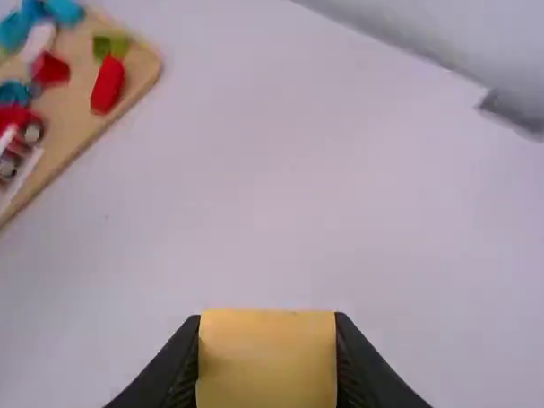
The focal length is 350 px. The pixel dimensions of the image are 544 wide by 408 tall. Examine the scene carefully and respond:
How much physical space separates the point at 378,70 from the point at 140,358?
374 mm

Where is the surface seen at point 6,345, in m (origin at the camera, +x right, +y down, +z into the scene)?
(-0.252, 0.134, 0.327)

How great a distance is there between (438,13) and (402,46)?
62mm

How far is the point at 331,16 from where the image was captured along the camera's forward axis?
0.44m

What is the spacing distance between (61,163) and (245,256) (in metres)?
0.24

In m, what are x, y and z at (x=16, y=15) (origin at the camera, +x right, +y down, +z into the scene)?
(-0.360, -0.265, 0.489)

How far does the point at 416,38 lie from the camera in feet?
1.30

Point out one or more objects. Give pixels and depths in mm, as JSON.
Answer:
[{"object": "yellow block", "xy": [266, 363], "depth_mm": 81}]

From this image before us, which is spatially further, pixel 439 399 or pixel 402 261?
pixel 402 261

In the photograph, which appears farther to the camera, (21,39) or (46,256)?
(21,39)

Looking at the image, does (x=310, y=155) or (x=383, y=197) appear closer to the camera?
(x=383, y=197)

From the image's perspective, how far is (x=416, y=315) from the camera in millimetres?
283

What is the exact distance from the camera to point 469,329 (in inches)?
10.76

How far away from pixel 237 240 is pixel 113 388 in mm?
165

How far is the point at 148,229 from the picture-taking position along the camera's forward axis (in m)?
0.35

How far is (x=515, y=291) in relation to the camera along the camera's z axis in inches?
10.97

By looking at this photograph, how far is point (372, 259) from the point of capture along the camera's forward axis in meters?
0.31

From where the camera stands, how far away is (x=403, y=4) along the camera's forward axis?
0.38 meters
